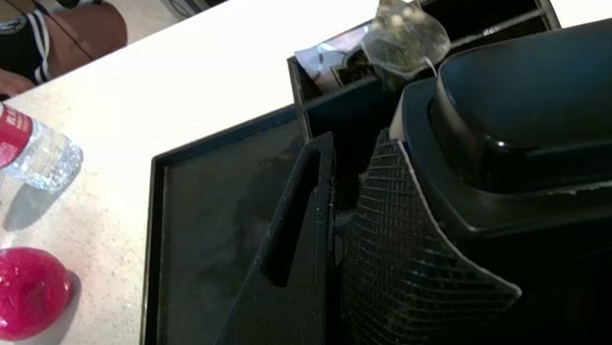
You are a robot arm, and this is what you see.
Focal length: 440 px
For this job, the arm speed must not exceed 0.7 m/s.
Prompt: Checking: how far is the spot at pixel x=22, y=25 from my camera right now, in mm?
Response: 1184

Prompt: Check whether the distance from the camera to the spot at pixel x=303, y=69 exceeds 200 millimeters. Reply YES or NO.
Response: YES.

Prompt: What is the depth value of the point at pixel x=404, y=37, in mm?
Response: 246

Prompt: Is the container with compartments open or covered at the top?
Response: The container is open at the top.

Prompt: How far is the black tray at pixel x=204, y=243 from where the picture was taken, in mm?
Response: 389

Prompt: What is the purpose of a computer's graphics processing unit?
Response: It performs many calculations in parallel, particularly those required to render images.

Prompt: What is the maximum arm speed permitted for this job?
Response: 0.7 m/s.

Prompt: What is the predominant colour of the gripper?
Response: Black.

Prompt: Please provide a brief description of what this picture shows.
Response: The picture shows a black gripper above a light-coloured tabletop with a black tray, a black compartmented container, a clear bottle with a red label and a shiny pink rounded object.

